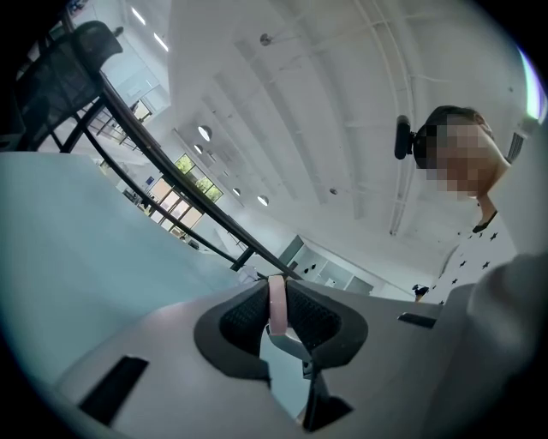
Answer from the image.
Prompt: Need the farther of pixel (392,259) and pixel (247,110) from the camera.
Response: pixel (247,110)

Prompt: Between pixel (373,237) and pixel (324,214), which is at greater depth?
Response: pixel (324,214)

Prompt: In terms of distance from the camera, does pixel (312,159) exceed pixel (235,132)?
Response: no

Prompt: Depth of pixel (300,167) from the viewer in meters? Round it.
Response: 3.8 meters

Prompt: I'd like to know the distance between pixel (373,237) and pixel (324,214). (in meters) Round it.
Response: 1.9 meters

Prompt: how far apart pixel (247,110) and pixel (392,259)
(in meters) Round it.
Response: 5.8 meters

